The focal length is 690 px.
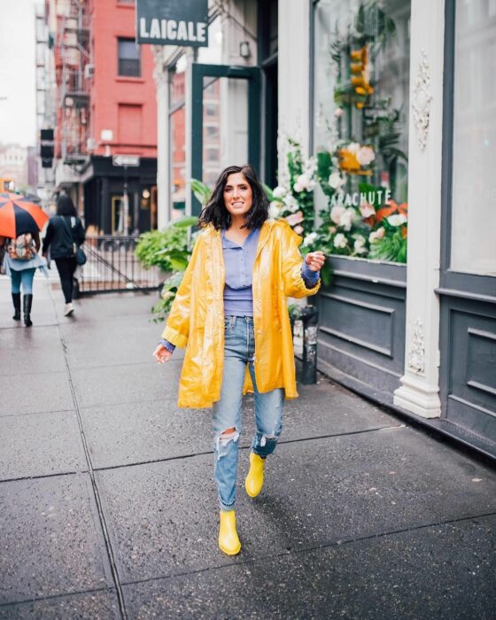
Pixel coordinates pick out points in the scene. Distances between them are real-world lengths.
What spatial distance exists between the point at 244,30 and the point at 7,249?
4608 millimetres

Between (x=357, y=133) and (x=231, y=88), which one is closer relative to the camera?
(x=357, y=133)

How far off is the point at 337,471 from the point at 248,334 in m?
1.40

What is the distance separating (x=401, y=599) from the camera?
296cm

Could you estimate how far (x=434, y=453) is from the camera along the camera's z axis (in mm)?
4703

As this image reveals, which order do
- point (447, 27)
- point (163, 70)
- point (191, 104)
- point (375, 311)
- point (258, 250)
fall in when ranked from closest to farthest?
point (258, 250)
point (447, 27)
point (375, 311)
point (191, 104)
point (163, 70)

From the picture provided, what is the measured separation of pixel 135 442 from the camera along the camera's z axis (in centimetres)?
500

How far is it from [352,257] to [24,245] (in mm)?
5307

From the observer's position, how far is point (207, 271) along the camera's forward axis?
350 cm

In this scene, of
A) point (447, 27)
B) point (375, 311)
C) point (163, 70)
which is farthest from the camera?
point (163, 70)

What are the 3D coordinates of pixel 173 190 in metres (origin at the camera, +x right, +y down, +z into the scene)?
(-1.49, -2.37, 13.79)

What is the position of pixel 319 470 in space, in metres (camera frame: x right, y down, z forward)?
(0.45, 1.02, 4.42)

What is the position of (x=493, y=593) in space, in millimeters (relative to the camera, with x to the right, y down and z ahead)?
(1061, 1226, 2994)

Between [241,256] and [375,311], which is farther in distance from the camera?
[375,311]

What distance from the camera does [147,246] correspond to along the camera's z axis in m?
10.2

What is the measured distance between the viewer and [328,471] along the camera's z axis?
4.41 meters

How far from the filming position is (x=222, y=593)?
301 centimetres

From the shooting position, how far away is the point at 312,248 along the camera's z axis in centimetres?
720

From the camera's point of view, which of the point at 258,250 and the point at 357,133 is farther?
the point at 357,133

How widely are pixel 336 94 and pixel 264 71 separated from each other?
2779mm

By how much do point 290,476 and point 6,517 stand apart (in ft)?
5.52

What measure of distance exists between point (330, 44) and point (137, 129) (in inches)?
1185

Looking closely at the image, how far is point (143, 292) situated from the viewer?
14.3 metres
